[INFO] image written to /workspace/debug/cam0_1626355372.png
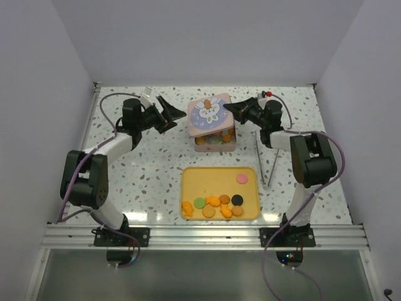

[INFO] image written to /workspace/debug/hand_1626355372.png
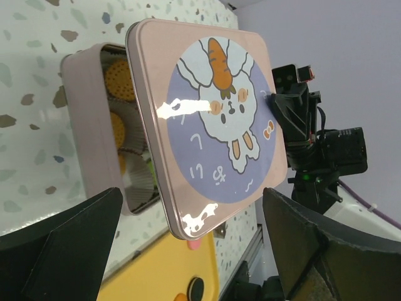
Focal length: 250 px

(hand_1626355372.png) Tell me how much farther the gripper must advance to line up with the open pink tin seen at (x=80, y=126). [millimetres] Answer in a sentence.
Counting only the direction the gripper points, the open pink tin seen at (x=80, y=126) is ahead of the jaw tips by 106 mm.
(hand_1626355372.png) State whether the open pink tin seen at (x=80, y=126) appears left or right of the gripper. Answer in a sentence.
The side of the gripper that the open pink tin seen at (x=80, y=126) is on is the left.
